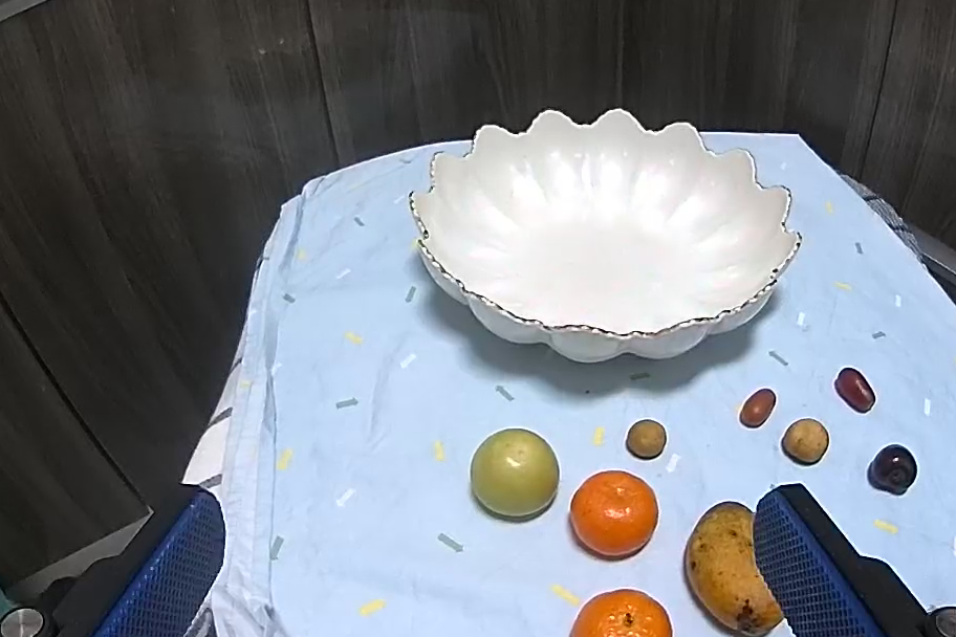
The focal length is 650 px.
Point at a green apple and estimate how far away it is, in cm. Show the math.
Pixel: (515, 471)
Opposite edges: (514, 429), (514, 520)
Apparent size = 520 - 429 = 91 px
Physical size ≈ 4.9 cm
Distance from the camera = focal length · physical size / apparent size = 650 · 4.9 / 91 = 35.0 cm
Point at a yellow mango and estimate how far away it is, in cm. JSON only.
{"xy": [731, 585], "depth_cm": 26.9}
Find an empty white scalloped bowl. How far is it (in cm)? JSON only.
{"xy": [606, 247], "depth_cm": 51.5}
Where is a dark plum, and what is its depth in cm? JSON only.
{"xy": [890, 468], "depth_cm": 32.0}
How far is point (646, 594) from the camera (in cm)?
30.0
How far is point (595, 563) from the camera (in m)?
0.32
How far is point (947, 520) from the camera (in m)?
0.30
